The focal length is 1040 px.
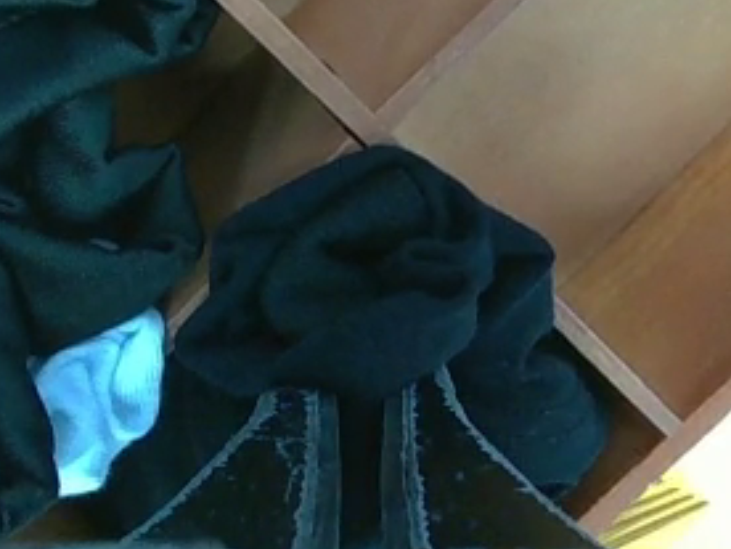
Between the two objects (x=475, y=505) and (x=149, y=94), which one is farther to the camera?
(x=149, y=94)

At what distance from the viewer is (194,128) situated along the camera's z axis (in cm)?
15.8

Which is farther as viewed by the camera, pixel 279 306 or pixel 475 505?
pixel 279 306

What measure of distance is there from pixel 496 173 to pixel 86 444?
0.096 m

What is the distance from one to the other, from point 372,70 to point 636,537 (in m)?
0.163

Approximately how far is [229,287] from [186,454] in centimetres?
2.2

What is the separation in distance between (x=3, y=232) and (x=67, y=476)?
0.029m

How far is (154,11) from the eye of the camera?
103mm

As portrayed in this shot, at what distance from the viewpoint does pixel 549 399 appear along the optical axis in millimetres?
153

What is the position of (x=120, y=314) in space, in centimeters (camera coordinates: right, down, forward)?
(-2.7, 0.4, 11.7)

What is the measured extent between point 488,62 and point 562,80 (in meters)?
0.016

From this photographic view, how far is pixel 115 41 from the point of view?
103 millimetres

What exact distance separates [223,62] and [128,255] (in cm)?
5.3

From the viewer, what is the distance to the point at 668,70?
0.189m

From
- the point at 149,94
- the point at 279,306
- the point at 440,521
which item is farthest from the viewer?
the point at 149,94

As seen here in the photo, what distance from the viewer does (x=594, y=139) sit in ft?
0.627

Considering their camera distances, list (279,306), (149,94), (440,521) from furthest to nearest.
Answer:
(149,94) → (279,306) → (440,521)

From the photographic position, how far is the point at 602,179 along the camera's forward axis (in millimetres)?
196

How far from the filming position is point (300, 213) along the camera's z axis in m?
0.126

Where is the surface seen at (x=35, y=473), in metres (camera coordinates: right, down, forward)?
(-0.035, 0.021, 0.111)

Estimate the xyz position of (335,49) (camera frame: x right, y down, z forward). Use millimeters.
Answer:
(-4, -31, 141)

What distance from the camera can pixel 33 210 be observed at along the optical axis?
0.361 ft
